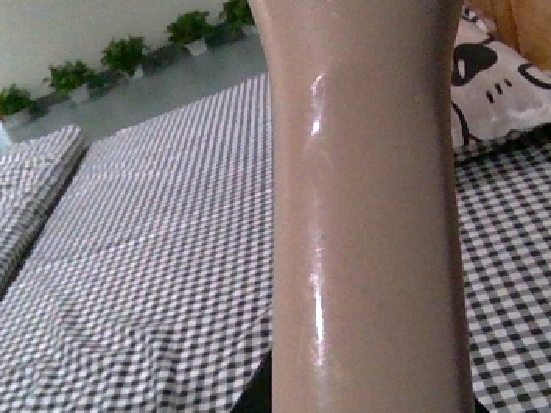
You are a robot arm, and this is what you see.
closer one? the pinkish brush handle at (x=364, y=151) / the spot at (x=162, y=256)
the pinkish brush handle at (x=364, y=151)
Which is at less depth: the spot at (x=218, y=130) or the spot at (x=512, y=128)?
the spot at (x=512, y=128)
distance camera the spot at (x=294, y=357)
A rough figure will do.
73 millimetres
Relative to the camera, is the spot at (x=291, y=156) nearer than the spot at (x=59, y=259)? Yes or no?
yes
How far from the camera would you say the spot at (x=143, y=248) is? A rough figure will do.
1151 millimetres
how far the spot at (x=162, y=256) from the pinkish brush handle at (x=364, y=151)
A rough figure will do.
1047 millimetres
